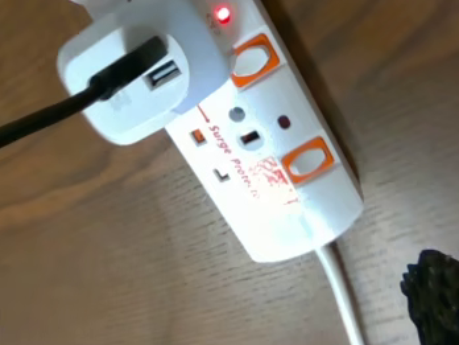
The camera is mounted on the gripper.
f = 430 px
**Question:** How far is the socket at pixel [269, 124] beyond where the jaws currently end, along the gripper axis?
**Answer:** About 10.8 cm

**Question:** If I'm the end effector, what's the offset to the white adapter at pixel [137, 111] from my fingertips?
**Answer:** Left by 1.8 cm, up by 1.1 cm, forward by 9.0 cm

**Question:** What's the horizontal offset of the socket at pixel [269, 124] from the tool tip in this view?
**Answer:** Right by 3.9 cm

